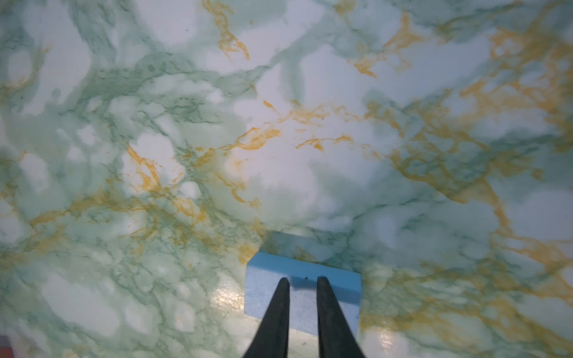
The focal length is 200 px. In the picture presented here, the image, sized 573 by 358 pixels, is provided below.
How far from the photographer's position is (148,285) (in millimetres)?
145

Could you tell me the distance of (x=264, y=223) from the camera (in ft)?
0.395

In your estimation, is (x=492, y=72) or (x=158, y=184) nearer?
(x=492, y=72)

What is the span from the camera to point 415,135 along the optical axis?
100mm

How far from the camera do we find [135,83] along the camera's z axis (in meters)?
0.135

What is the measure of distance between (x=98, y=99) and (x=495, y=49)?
238 millimetres

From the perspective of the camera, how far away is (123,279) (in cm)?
15.0

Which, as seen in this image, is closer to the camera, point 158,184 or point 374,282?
point 374,282

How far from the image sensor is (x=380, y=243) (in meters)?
0.106

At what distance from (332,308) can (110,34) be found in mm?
205

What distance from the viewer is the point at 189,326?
0.457 ft

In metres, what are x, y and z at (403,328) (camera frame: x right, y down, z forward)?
(0.057, 0.077, 0.107)

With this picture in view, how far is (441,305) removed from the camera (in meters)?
0.102

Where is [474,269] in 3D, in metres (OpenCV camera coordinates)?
(0.086, 0.043, 0.098)

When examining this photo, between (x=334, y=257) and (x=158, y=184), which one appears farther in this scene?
(x=158, y=184)

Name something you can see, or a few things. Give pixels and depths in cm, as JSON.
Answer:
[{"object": "light blue block", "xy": [302, 291], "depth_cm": 9.7}]

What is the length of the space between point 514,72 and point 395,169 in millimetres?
63
